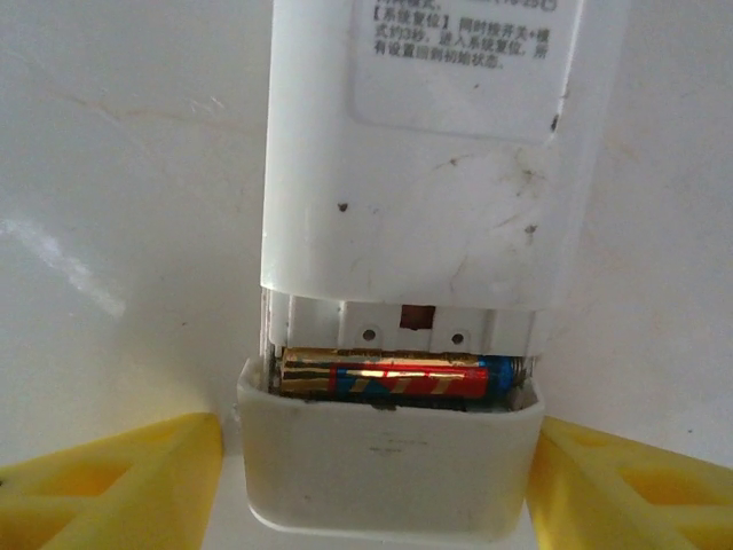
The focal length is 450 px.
Looking at this photo, what's the depth of the white plastic remote control at pixel <424, 172>? 6.7 cm.
How far does point <643, 237> lie from the point of view of this shot? 9.2 cm.
Has point <176, 230> got more than 20 cm of space between it and the camera? (yes/no) No.
